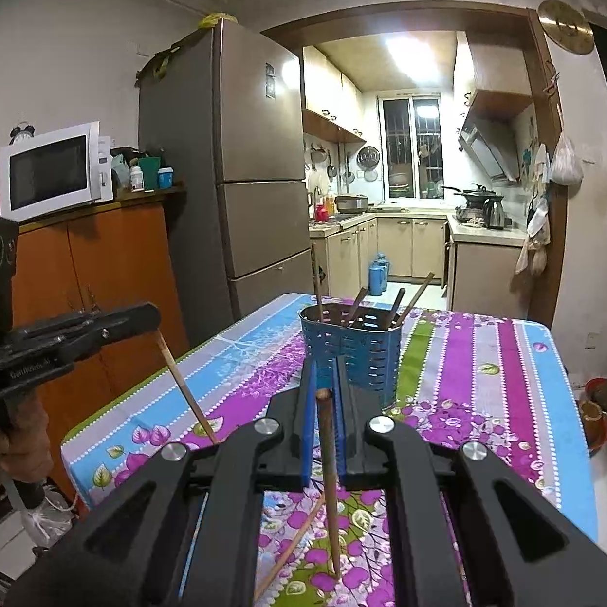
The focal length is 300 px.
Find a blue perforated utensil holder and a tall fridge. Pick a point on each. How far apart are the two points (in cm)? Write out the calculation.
Blue perforated utensil holder: at (355, 349), depth ≈ 40.5 cm
Tall fridge: at (250, 169), depth ≈ 104.4 cm
Offset across the image ≈ 64.3 cm
Depth offset = 104.4 - 40.5 = 63.9 cm
Distance = √(offset across the image² + depth offset²) = √(64.3² + 63.9²) = 90.7 cm
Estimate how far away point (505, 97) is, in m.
1.253
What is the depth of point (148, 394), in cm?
48.1
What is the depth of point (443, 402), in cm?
42.8
